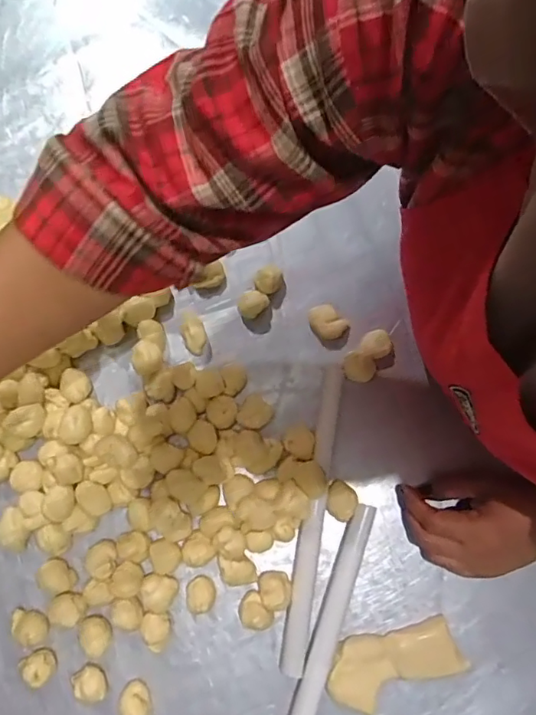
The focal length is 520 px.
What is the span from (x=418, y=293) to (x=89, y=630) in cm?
38.9

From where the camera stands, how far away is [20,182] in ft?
1.80

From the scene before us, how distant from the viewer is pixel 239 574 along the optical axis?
454 millimetres

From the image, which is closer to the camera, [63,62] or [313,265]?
[313,265]

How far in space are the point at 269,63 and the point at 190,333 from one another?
0.917 feet

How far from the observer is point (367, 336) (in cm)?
50.4

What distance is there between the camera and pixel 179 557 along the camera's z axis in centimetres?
46.3

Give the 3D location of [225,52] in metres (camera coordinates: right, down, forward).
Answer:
(-0.022, -0.159, 0.270)

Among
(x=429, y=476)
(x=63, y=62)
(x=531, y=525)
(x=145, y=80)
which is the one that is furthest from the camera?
(x=63, y=62)

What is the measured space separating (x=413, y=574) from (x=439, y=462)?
0.344 feet

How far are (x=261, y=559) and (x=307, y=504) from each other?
0.07 meters

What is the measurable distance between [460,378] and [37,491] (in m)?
0.38

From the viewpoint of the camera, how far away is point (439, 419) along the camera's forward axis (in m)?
0.51

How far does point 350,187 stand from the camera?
0.31 metres

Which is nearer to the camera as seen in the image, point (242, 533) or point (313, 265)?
point (242, 533)

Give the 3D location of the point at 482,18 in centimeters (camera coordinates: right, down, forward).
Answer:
(7.7, -12.2, 18.6)

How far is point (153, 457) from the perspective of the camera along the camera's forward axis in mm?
467

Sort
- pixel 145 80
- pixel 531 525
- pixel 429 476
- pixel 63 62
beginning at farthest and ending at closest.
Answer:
pixel 63 62
pixel 429 476
pixel 531 525
pixel 145 80

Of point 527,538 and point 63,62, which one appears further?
point 63,62

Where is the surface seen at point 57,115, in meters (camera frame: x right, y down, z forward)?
(-0.229, -0.264, 0.566)

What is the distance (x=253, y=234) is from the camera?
0.34 meters

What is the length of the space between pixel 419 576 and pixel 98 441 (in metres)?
0.32

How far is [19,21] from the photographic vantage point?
592 mm
